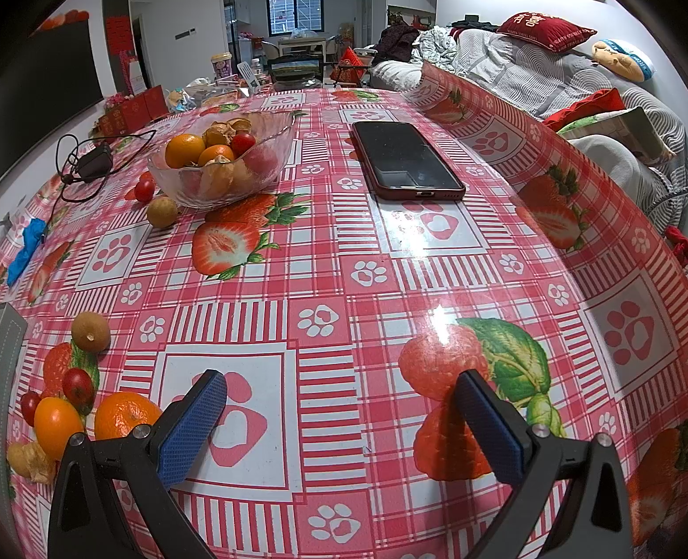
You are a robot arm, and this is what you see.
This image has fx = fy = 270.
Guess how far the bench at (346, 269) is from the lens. 15cm
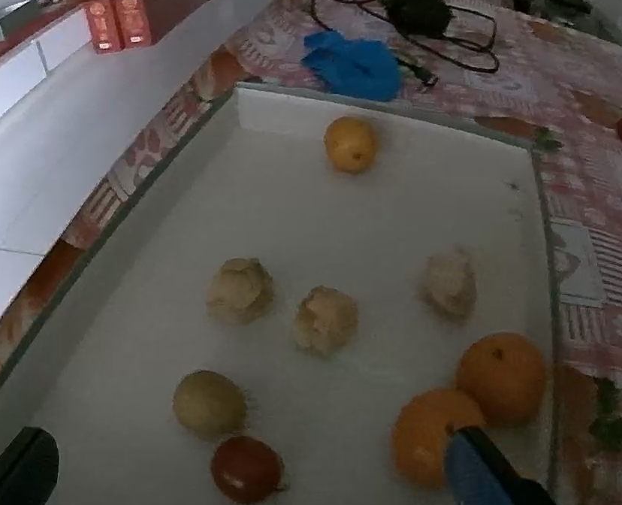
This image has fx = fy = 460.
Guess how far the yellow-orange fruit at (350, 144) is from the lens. 27cm
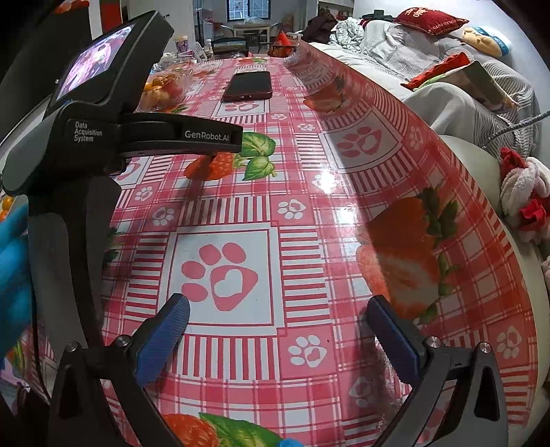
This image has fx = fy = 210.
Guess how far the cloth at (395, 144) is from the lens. 14cm
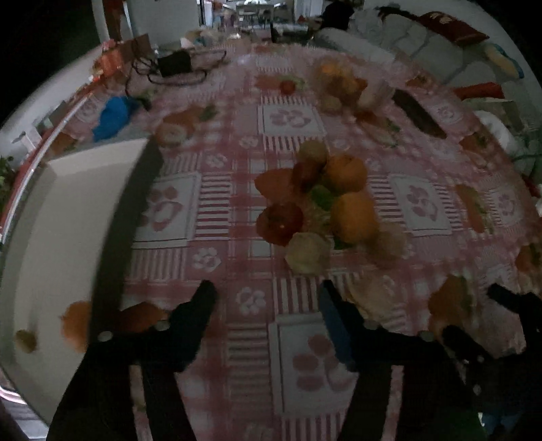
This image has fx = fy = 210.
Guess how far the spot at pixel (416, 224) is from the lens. 15cm
